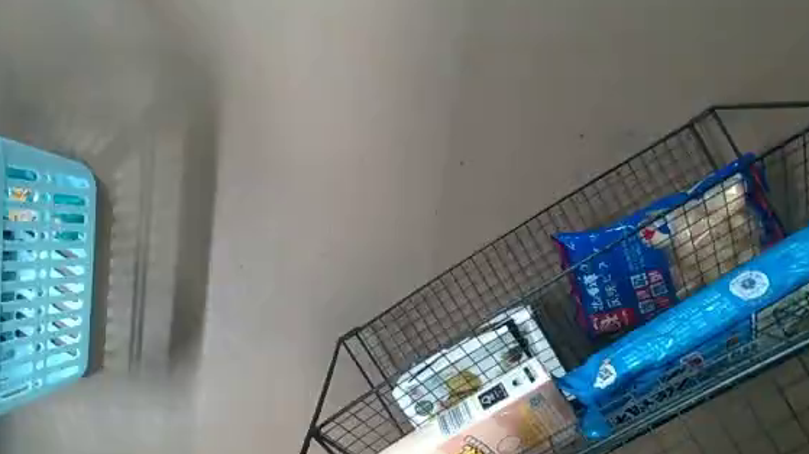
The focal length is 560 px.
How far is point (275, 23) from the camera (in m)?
0.59
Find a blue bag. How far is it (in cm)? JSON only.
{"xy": [701, 326], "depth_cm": 36.3}
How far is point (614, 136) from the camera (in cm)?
55.0
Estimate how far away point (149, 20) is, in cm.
60.8
